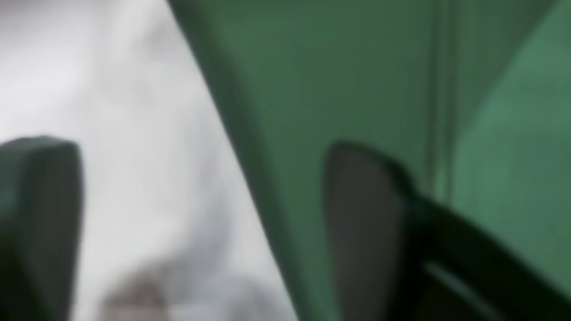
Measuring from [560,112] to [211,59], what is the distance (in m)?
0.117

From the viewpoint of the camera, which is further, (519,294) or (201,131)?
(201,131)

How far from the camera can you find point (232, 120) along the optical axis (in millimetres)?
175

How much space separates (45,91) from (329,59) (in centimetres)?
9.5

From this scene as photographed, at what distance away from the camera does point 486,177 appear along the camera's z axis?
18.2 centimetres

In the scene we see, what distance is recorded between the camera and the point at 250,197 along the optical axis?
0.545 ft

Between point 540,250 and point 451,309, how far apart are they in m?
0.114

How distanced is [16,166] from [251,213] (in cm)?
9.1

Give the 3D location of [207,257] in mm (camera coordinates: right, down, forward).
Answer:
(-24, 29, 157)

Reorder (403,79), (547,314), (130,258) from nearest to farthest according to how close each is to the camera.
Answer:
(547,314)
(130,258)
(403,79)

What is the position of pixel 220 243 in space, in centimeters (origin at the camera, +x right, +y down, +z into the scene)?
(-2.0, 2.5, 15.9)

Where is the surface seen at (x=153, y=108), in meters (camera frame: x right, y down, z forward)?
(-0.043, -0.017, 0.171)

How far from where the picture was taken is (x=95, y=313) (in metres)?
0.145

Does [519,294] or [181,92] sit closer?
[519,294]

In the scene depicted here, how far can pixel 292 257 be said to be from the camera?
162 mm

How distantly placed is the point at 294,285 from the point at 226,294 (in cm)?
2.1

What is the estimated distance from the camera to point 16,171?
0.080 metres

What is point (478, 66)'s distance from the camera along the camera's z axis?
0.645ft

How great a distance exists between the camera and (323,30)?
19.3 centimetres

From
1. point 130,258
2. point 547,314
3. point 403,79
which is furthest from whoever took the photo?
point 403,79

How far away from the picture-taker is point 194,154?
16.8 centimetres

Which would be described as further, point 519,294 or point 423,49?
point 423,49
